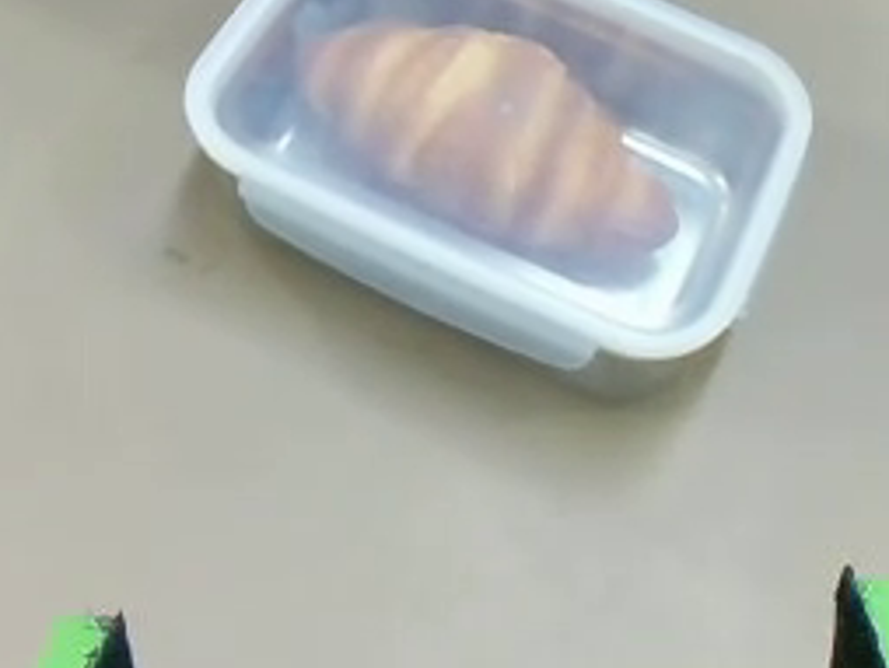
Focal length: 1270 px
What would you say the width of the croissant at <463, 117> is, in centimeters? 6.9 centimetres.
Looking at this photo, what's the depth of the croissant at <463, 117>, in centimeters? 43.0 centimetres.
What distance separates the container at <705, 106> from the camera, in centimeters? 44.6 centimetres.
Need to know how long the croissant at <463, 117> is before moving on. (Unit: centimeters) 14.5 centimetres.
